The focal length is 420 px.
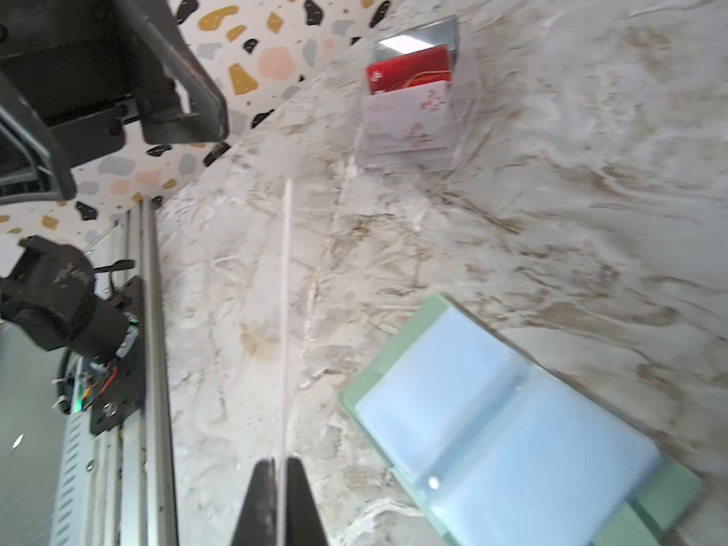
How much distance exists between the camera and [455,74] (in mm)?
389

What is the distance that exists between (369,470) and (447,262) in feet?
0.504

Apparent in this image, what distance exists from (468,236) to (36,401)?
1.816 ft

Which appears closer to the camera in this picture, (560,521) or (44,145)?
(44,145)

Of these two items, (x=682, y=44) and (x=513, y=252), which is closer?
(x=513, y=252)

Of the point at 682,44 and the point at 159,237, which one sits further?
the point at 159,237

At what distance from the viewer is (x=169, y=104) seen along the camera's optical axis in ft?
0.553

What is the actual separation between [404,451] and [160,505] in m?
0.213

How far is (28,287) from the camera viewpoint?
340mm

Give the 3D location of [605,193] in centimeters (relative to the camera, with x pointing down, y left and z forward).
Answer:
(-5.3, -16.0, 32.4)

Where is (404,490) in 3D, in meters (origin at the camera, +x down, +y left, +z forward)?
(0.120, -0.020, 0.267)

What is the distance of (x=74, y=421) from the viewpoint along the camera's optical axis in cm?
42.1

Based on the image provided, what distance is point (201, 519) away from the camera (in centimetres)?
30.5

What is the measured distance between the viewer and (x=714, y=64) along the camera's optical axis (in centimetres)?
34.5

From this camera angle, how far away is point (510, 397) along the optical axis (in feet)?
0.867

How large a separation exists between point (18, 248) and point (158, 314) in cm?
16.5

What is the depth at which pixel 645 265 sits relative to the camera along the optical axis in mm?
287
